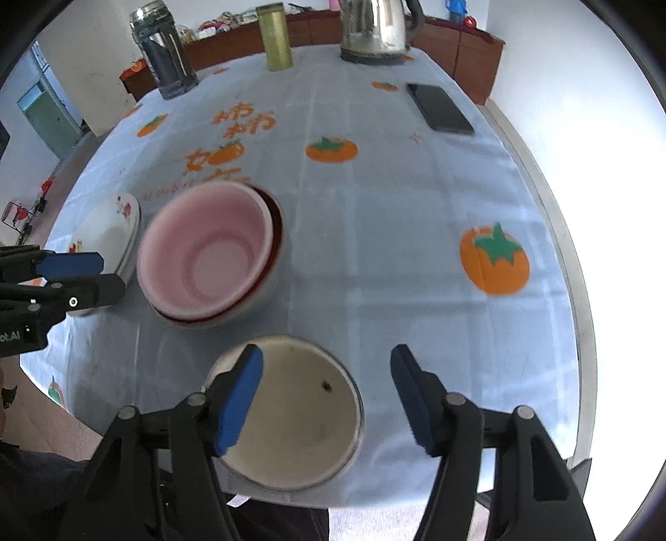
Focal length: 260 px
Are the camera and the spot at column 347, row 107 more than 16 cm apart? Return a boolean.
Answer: True
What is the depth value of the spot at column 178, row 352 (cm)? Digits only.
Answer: 20.7
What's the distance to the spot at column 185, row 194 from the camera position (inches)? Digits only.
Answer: 7.4
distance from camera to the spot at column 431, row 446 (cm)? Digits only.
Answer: 6.1
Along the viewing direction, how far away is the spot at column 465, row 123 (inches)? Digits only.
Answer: 11.6
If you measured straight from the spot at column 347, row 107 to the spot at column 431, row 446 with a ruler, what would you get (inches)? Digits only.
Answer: 16.7
